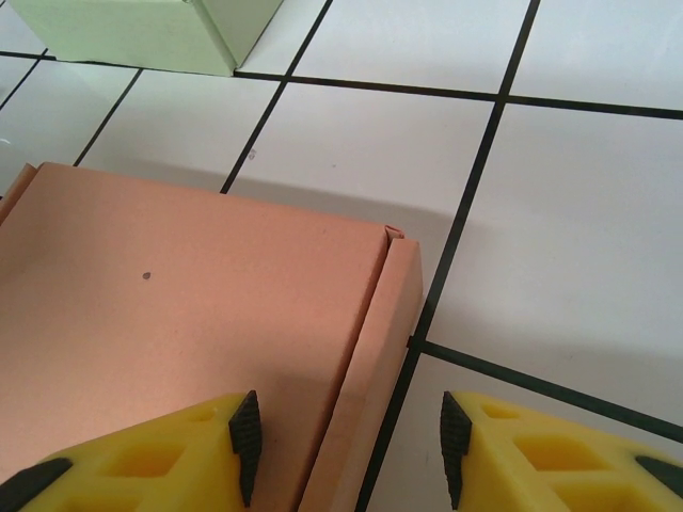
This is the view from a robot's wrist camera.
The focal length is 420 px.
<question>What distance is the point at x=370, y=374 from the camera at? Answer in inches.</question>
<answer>3.7 in</answer>
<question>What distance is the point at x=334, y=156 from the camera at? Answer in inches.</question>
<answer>6.8 in</answer>
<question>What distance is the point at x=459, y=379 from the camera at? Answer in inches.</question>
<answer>4.9 in</answer>
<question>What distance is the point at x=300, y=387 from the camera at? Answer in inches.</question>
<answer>3.8 in</answer>
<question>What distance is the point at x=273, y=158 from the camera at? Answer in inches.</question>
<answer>7.2 in</answer>
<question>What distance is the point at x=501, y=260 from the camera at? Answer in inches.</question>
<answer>5.3 in</answer>
